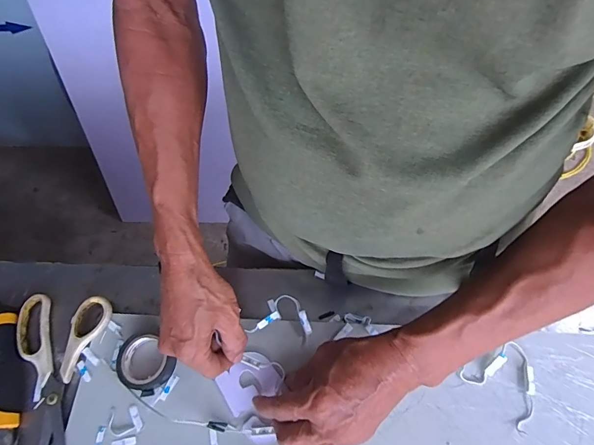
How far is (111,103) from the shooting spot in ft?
3.250

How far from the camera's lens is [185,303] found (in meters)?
0.341

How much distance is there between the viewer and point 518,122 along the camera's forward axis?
0.239 m

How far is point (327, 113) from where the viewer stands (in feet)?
0.770

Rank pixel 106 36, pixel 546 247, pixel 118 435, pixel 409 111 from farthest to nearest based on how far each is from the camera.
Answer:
pixel 106 36, pixel 118 435, pixel 546 247, pixel 409 111

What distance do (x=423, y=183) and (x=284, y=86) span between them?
112mm

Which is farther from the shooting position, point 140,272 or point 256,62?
point 140,272

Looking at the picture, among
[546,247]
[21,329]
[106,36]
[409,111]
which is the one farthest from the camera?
[106,36]

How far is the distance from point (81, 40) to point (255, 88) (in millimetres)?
884

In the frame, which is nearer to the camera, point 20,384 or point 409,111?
point 409,111

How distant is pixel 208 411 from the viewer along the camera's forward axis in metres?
0.401

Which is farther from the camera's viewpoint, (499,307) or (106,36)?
(106,36)

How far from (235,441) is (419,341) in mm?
207

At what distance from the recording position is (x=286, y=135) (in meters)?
0.256

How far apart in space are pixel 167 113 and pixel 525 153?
0.286 m

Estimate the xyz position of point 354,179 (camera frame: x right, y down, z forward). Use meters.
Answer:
(0.037, -0.030, 0.248)

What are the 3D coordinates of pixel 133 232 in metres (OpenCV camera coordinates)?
(-0.577, 0.030, 1.324)

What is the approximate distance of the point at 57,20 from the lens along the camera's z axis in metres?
0.845

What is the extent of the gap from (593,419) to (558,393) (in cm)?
3.3

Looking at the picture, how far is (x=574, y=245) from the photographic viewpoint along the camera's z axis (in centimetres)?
28.1

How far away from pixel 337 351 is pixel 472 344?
0.112 m

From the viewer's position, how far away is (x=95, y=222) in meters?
1.364

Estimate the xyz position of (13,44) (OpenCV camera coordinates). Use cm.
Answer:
(-90.5, -57.3, 114.7)
